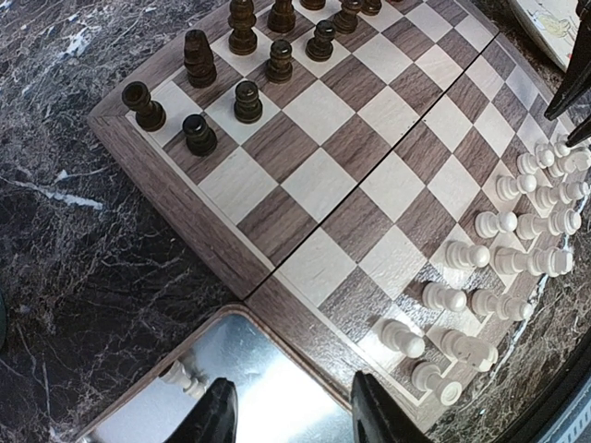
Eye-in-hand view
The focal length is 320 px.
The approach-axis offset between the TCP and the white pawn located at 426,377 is 4.0 cm.
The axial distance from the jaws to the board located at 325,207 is 9.0 cm.
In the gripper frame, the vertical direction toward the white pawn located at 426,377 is down.
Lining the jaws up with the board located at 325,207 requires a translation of 1.7 cm right and 2.8 cm up.
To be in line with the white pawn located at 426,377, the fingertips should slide 7.4 cm right.
